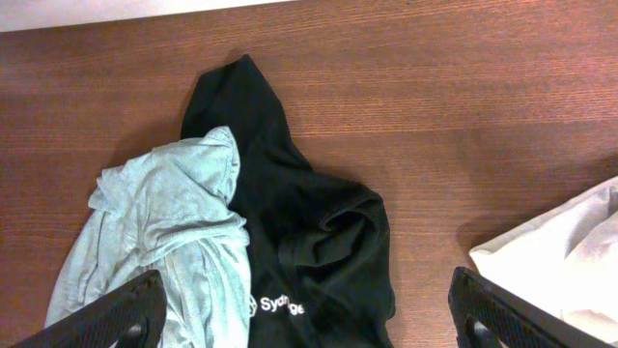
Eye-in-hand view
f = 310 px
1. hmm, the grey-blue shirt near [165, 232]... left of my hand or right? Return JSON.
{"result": "left"}
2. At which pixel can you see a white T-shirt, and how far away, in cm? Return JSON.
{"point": [570, 252], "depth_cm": 28.8}
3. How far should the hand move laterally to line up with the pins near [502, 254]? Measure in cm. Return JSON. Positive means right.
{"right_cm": null}
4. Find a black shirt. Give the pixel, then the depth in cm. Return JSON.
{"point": [289, 213], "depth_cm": 30.6}
